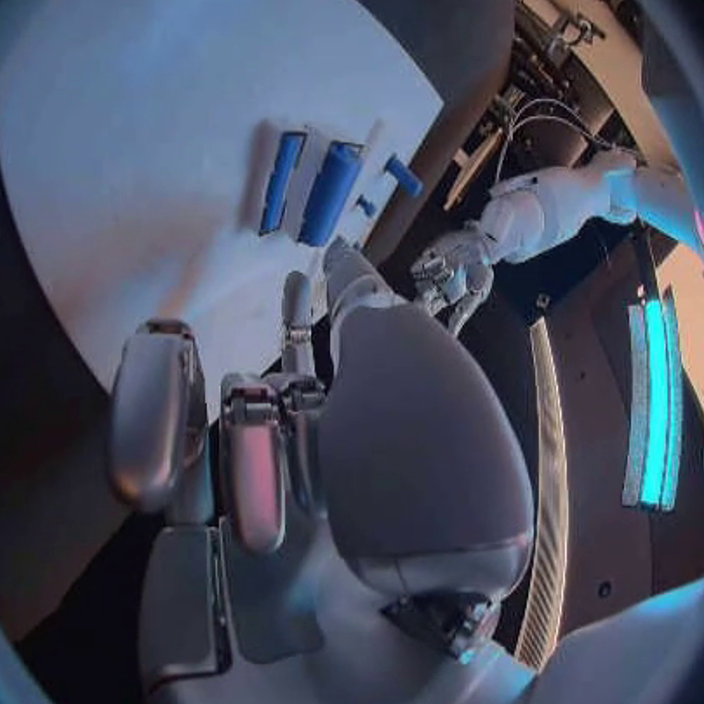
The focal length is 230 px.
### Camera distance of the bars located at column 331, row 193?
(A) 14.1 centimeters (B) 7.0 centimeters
A

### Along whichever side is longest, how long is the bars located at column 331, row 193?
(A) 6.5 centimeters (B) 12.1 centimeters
A

